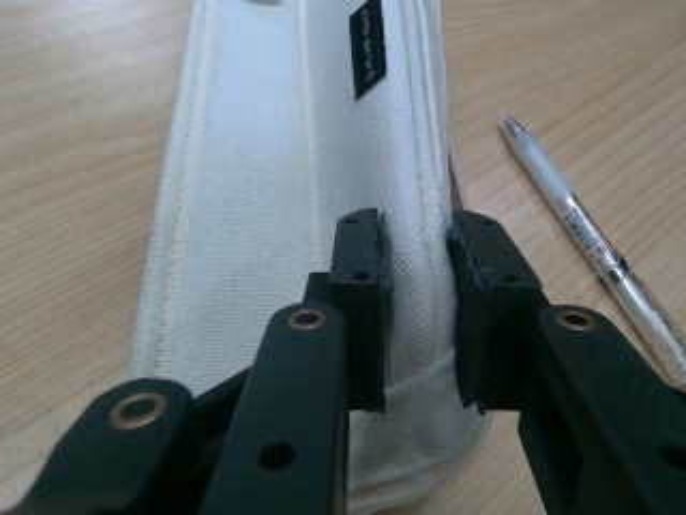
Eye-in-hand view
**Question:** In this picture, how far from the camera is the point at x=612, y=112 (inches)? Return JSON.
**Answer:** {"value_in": 9.4}

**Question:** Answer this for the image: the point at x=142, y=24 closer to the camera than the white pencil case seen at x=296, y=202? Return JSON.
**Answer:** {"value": false}

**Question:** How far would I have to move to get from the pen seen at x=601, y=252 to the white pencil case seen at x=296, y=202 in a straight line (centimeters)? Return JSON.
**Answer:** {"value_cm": 12.5}

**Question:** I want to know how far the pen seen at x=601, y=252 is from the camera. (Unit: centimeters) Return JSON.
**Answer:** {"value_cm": 18.1}

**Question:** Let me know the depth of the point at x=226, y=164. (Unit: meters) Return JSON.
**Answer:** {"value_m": 0.192}

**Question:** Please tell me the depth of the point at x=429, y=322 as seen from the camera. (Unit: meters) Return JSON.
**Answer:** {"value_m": 0.099}

